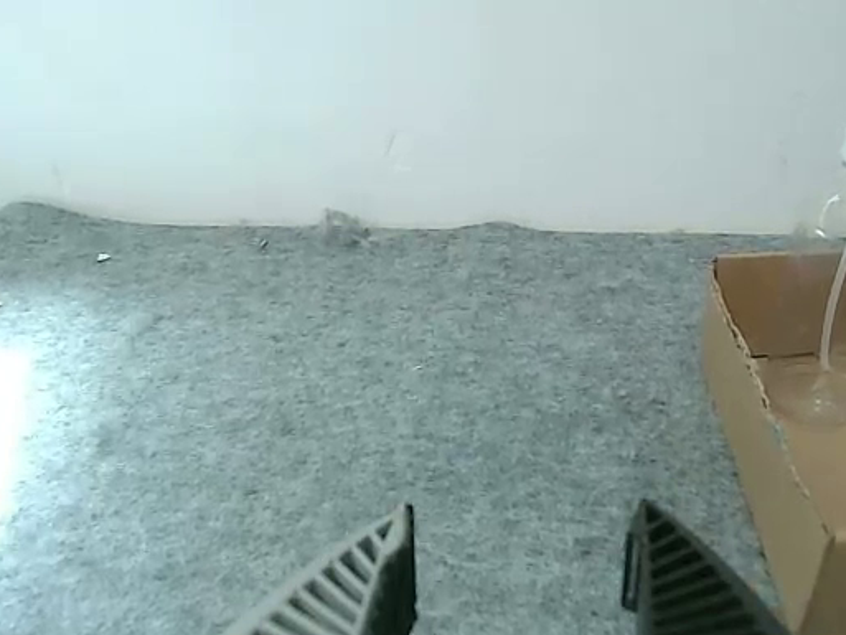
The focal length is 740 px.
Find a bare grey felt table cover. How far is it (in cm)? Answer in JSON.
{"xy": [297, 365], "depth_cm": 45.2}
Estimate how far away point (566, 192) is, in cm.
56.6
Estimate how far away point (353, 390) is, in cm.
43.1
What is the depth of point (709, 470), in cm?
36.6
